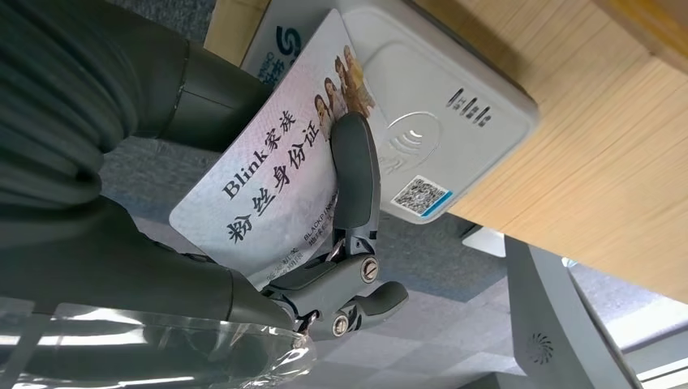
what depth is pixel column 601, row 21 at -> ~15.6 cm
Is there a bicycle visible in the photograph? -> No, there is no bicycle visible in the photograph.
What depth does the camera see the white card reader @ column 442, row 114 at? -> ~14.9 cm
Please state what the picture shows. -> The picture shows a dark robotic gripper holding a printed card against a pale card reader beside a light wooden surface.
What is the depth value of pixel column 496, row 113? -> ~15.0 cm
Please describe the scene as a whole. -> A dark mechanical gripper holds a light-colored card printed with Chinese characters and a picture of several people. The card is next to a pale device bearing a contactless-style symbol and a QR code, beside a surface with light wood grain. A grey floor and a pale grey structure with a round pattern of vents are visible in the background.
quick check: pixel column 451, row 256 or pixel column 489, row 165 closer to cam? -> pixel column 489, row 165
